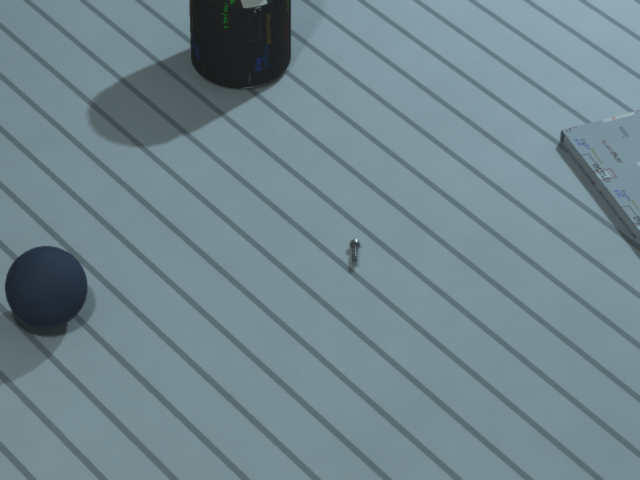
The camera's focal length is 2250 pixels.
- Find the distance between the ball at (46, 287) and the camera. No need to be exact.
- ~1.5 m
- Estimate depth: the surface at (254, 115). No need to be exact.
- ~1.7 m
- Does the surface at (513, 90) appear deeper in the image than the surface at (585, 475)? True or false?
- true
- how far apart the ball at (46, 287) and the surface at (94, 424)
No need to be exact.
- ~0.1 m
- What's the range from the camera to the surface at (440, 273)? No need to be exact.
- ~1.6 m
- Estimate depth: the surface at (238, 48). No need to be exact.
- ~1.7 m
